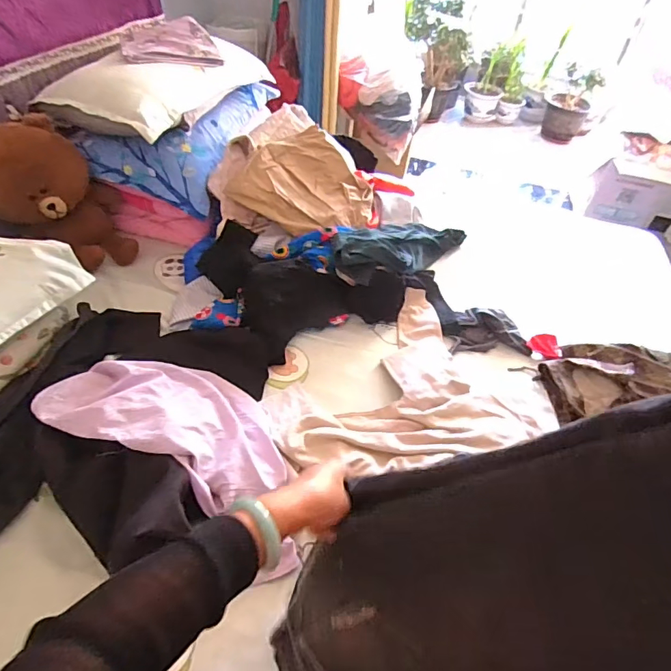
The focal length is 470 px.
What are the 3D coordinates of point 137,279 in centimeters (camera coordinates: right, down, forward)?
(-56.6, -16.1, 135.5)

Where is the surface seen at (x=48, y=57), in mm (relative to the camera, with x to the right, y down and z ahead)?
(-863, -836, 1423)

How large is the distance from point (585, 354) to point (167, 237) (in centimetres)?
124.8

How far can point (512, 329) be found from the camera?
1.310m

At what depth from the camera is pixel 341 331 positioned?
128.1 cm

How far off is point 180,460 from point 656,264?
1.766 metres

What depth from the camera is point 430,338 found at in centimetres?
125.3

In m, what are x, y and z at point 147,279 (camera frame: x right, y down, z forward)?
(-0.537, -0.159, 1.352)

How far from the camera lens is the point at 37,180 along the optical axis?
4.197ft

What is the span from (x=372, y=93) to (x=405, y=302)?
163.9 centimetres

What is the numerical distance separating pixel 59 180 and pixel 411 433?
1156mm

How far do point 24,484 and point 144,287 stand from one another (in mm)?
582

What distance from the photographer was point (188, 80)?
137.7 centimetres

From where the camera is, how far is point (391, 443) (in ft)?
3.299

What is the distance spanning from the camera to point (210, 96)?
4.689 ft

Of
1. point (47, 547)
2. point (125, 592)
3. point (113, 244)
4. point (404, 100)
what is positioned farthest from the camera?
point (404, 100)

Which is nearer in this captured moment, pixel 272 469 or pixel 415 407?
pixel 272 469

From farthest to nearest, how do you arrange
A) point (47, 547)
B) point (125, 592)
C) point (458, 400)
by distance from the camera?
1. point (458, 400)
2. point (47, 547)
3. point (125, 592)

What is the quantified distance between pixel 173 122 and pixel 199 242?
32.5 centimetres

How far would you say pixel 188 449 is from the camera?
0.837m

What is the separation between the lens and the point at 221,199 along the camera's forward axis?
1.362 m

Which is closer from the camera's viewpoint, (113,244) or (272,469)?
(272,469)

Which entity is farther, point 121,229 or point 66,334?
point 121,229
